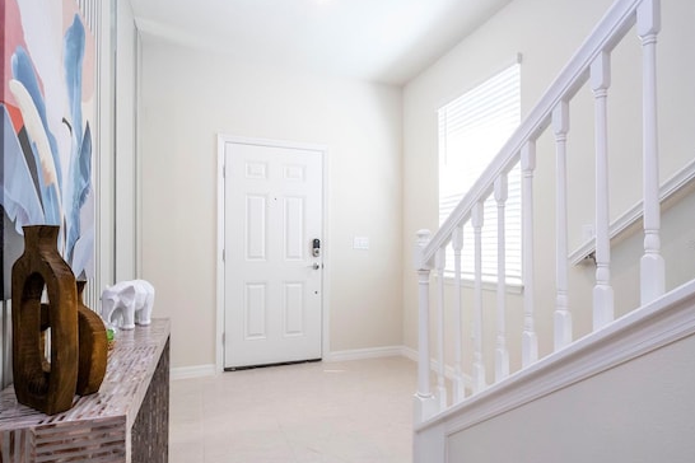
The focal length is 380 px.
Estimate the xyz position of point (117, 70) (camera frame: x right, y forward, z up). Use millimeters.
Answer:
(-1320, 2126, 919)

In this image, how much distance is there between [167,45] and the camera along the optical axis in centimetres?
303

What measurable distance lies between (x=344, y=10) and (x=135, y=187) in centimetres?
196

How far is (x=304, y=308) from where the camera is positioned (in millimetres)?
3429

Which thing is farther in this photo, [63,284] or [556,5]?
[556,5]

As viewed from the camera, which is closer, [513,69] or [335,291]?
[513,69]

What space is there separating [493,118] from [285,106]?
1.74 metres

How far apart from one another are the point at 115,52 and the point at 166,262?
1541mm

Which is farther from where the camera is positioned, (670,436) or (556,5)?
(556,5)

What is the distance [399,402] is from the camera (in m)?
2.58

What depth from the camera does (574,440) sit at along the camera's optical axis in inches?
38.8

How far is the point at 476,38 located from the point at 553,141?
1.14 meters

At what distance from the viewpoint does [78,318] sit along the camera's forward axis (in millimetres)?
761

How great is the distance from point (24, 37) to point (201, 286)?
7.78 ft

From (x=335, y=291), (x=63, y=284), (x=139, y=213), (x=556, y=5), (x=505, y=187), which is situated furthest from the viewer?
(x=335, y=291)

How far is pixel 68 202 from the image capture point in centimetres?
124

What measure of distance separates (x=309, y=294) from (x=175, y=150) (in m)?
1.68

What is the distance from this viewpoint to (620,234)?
1851mm

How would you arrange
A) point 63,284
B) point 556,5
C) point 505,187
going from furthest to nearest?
point 556,5, point 505,187, point 63,284

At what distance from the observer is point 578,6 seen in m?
2.23

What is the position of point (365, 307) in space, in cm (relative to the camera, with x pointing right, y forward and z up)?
(17, 366, -74)

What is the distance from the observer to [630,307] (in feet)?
5.96

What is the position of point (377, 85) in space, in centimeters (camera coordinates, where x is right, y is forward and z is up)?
(28, 377, 142)
